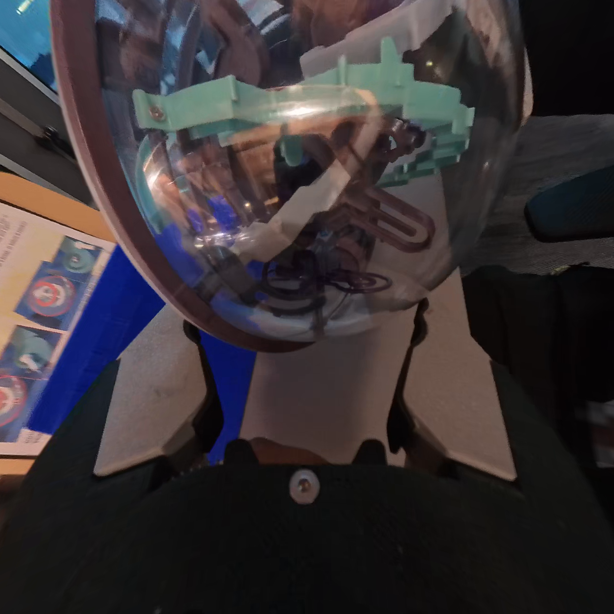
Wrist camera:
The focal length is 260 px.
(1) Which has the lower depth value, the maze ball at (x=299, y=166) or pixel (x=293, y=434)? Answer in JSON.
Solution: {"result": "maze ball at (x=299, y=166)"}
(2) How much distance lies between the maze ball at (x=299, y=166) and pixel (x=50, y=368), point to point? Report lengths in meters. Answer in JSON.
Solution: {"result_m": 0.420}
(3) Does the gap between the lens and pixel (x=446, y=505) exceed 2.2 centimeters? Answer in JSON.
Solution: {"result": true}
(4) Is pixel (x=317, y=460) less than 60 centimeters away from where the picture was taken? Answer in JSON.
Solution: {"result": true}
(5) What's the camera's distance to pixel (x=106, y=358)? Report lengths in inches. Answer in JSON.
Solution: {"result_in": 13.1}
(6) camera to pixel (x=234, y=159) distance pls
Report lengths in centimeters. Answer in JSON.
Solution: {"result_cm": 6.2}
